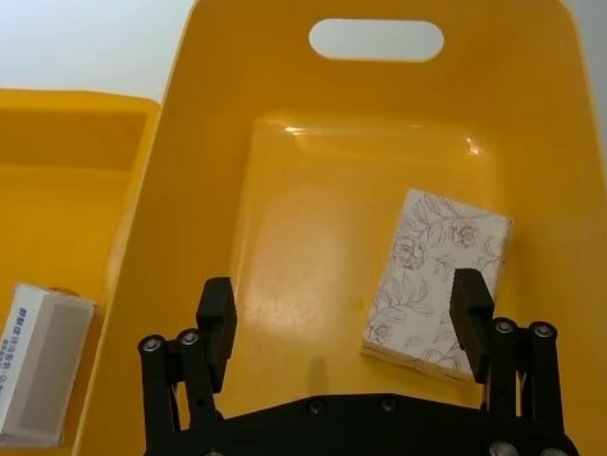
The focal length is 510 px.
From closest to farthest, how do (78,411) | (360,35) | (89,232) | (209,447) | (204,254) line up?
(209,447)
(78,411)
(204,254)
(89,232)
(360,35)

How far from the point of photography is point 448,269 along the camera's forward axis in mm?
286

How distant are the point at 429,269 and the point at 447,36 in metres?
0.135

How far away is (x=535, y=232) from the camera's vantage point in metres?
0.273

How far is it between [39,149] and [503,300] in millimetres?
313

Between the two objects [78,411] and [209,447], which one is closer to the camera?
[209,447]

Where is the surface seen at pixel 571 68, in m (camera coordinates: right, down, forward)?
(0.127, -0.076, 0.234)

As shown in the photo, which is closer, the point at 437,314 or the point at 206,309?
the point at 206,309

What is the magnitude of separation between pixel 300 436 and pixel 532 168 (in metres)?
0.231

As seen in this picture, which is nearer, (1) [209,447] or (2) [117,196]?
(1) [209,447]

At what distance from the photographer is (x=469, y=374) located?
26.2 cm

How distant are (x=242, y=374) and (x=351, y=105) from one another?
0.628ft

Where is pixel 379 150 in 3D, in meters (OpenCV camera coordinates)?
(0.054, -0.054, 0.352)

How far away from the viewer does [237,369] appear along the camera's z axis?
0.976 ft

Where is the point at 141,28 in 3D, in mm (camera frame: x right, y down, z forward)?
(-133, -164, 422)

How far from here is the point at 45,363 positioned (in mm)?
214

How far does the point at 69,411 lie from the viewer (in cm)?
21.8

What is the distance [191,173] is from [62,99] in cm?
9.3

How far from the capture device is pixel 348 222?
1.090 ft

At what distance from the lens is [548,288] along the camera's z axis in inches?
9.88

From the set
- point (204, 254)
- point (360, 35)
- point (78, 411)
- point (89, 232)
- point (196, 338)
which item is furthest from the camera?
point (360, 35)

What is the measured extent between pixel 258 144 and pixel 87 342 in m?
0.183

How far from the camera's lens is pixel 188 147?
27.5 centimetres
